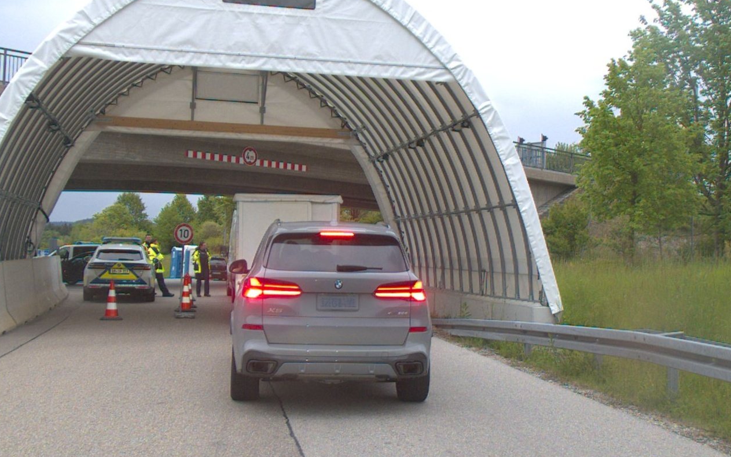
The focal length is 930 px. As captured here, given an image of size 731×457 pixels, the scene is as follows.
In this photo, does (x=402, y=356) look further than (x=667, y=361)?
No

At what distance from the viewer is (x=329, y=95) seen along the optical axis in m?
25.7

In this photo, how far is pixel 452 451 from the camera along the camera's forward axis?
23.4 ft

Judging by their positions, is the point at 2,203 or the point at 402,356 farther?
the point at 2,203

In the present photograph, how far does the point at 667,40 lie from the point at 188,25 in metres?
21.0

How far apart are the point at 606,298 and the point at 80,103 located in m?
12.5

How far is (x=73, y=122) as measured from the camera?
74.8 feet

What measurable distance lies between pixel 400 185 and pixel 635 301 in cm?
1079

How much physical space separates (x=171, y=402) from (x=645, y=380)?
5750mm

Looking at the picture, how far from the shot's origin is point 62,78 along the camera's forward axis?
59.1 ft

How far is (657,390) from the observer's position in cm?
1018

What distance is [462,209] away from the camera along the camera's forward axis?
21.1 meters

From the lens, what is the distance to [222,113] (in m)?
25.8

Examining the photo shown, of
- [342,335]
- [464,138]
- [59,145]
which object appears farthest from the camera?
[59,145]

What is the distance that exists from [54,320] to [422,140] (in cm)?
888

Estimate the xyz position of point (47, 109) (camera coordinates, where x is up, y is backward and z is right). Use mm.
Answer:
(2258, -18602, -6315)

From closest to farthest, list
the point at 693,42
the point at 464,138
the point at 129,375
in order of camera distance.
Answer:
the point at 129,375, the point at 464,138, the point at 693,42

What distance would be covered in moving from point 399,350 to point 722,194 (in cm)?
2746

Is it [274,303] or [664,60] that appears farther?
[664,60]

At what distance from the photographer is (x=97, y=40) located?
15460 mm

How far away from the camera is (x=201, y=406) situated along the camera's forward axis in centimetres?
890

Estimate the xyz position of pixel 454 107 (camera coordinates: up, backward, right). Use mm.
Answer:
(2331, -18879, 1789)

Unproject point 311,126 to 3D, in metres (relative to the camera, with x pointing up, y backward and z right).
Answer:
(2.74, -26.39, -1.52)
